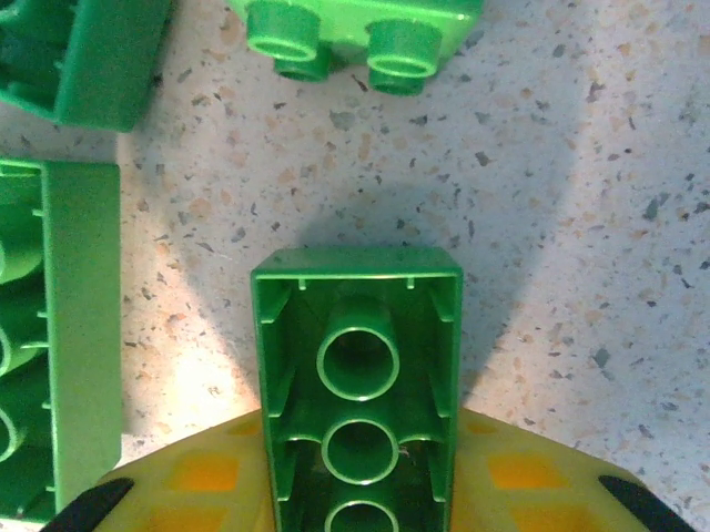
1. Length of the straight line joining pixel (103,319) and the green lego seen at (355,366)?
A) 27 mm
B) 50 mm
B
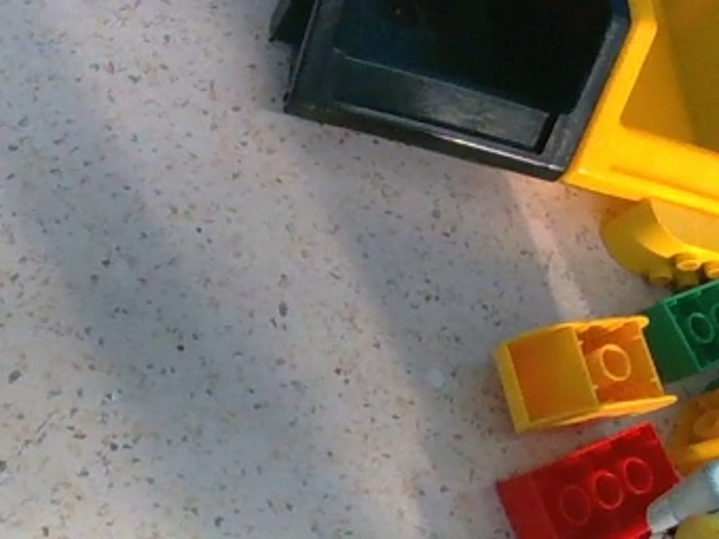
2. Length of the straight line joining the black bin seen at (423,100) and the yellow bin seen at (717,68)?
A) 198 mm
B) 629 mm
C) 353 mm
A
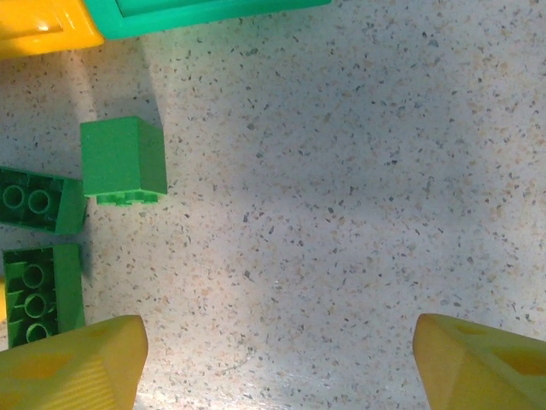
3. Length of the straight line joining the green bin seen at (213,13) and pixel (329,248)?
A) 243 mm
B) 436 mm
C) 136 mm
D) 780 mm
C
